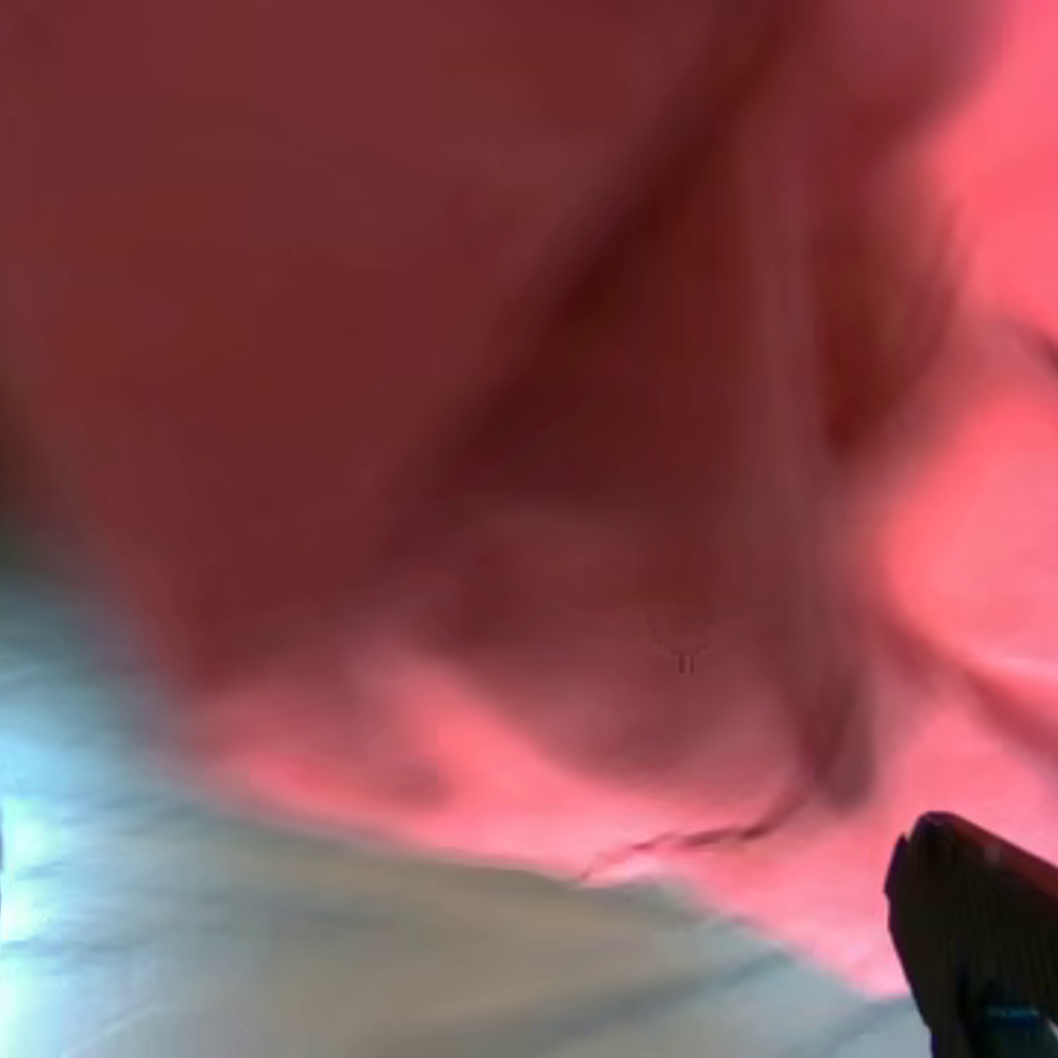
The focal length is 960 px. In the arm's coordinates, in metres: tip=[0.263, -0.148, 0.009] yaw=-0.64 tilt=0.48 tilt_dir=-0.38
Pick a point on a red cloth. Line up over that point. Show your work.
Red cloth: at (524, 442)
Going straight down, the gripper lands at: (359, 766)
Gap right in the picture ≈ 0.021 m
Gap up in the picture ≈ 0.037 m
Picture right, in the arm's axes = (cos(yaw), sin(yaw)) = (cos(-0.64), sin(-0.64)) = (0.802, -0.597)
Picture up, in the arm's axes = (-sin(yaw), cos(yaw)) = (0.597, 0.802)
Move = gap right × picture right + gap up × picture up = 0.021 × (0.802, -0.597) + 0.037 × (0.597, 0.802) = (0.039, 0.017) m
Target = tip + move = (0.263, -0.148) + (0.039, 0.017) = (0.302, -0.131) m
Length of the move = √(0.039² + 0.017²) = 0.043 m
Lined up before moving (within 0.02 m)? 0.043 ≥ 0.02, so no
